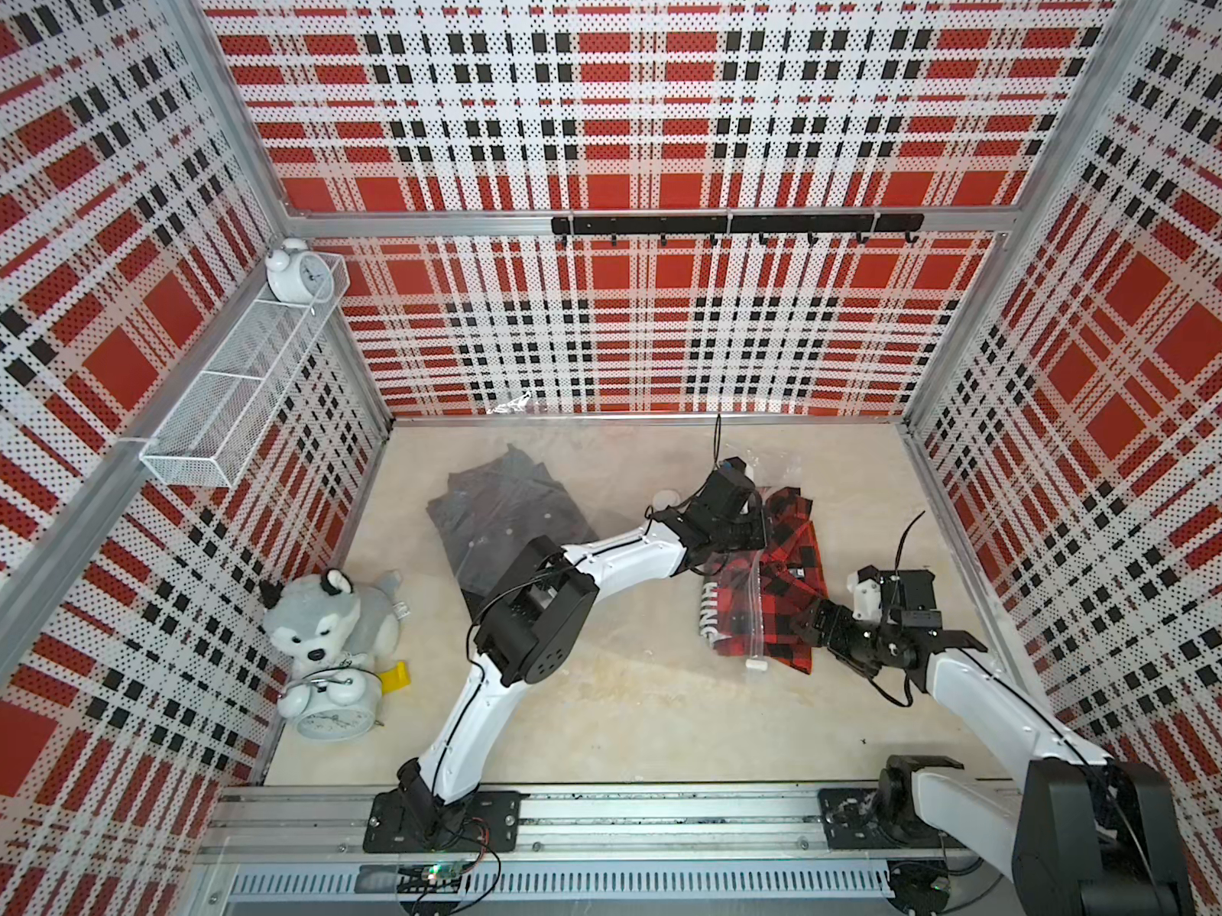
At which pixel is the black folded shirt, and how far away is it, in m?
(489, 504), 1.021 m
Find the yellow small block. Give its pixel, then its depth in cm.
(399, 678), 85.9 cm
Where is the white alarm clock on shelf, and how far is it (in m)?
(296, 273), 0.810 m
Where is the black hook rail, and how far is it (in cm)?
(662, 226), 90.4 cm
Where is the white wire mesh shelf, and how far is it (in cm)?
(214, 428), 70.7 cm
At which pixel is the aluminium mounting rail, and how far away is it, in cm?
(561, 824), 76.0 cm
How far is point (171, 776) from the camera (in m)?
0.69
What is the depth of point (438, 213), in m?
0.92
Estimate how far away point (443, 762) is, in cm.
62.4
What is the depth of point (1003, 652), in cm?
92.4
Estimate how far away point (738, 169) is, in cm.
87.0
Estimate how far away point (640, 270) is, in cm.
101.4
